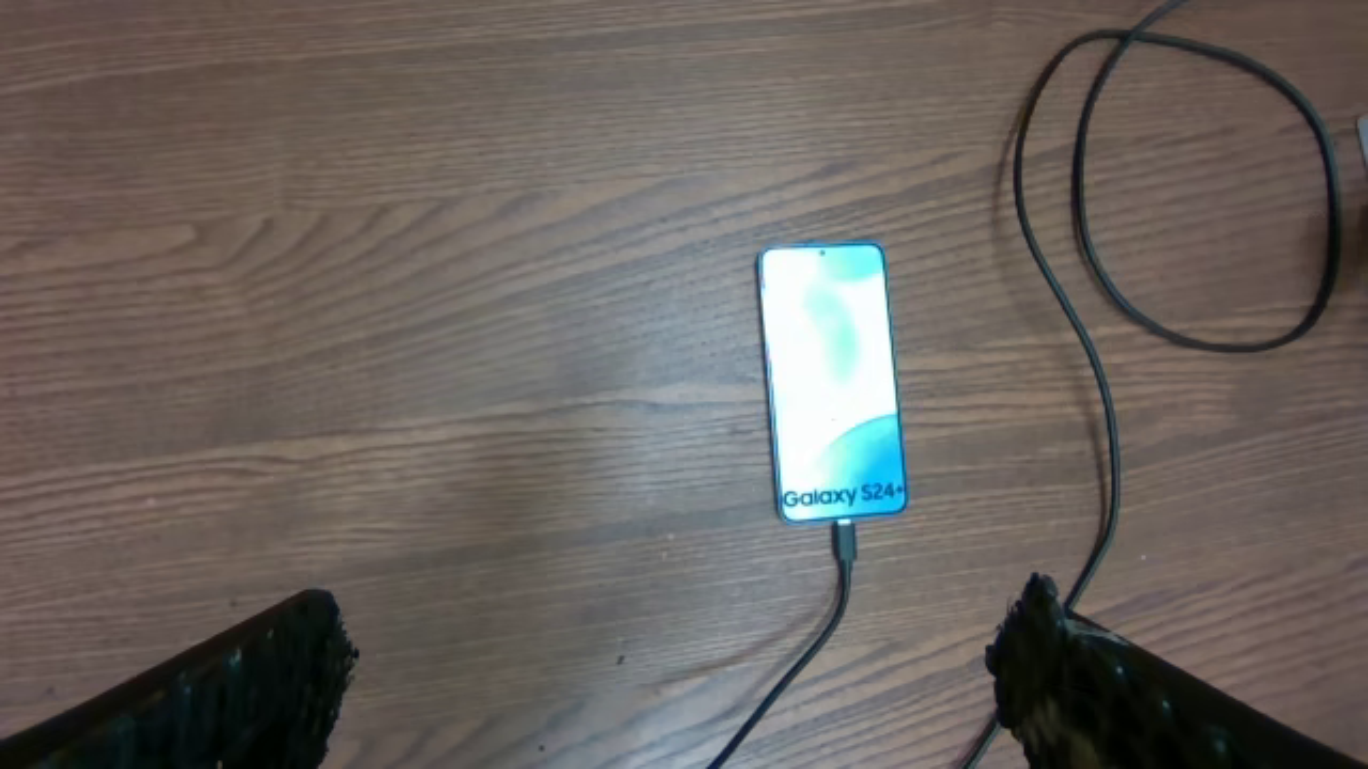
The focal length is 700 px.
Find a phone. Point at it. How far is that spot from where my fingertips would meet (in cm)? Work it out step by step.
Where the fingertips would meet: at (678, 631), depth ≈ 9.5 cm
Phone: at (824, 280), depth ≈ 40.1 cm
Ahead = object depth - fingertip depth = 40.1 - 9.5 = 30.6 cm
Right of the fingertips ≈ 8.1 cm
Down from the fingertips ≈ -9.4 cm
Total distance = sqrt(ahead^2 + right^2 + down^2) = sqrt(30.6^2 + 8.1^2 + (-9.4)^2) = 33.0 cm
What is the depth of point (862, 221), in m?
0.416
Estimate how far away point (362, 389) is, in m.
0.376
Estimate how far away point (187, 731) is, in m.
0.067
